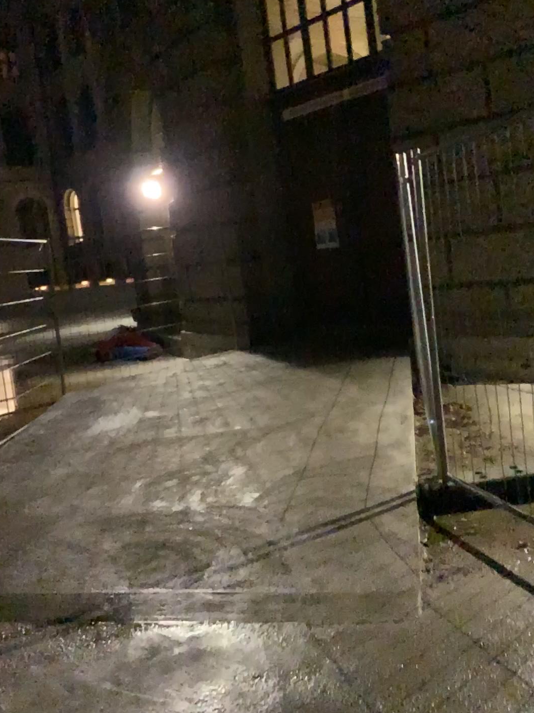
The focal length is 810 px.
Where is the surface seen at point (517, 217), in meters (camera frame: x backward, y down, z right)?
(-3.46, -0.61, 1.09)

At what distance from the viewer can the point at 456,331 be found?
419 centimetres

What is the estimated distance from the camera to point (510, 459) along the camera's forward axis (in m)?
3.82

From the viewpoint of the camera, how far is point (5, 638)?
3.42 meters

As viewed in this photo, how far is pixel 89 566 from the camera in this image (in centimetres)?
406

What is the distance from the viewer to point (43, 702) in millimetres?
2892

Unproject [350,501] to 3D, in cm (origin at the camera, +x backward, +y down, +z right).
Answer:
(-449, 79, 46)

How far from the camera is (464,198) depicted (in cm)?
392

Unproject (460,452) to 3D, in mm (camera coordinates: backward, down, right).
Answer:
(-4437, 524, 1060)

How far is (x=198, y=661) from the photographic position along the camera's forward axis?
306 centimetres

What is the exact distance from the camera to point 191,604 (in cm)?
354

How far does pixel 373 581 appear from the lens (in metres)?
3.56

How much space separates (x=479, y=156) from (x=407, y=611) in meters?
2.05
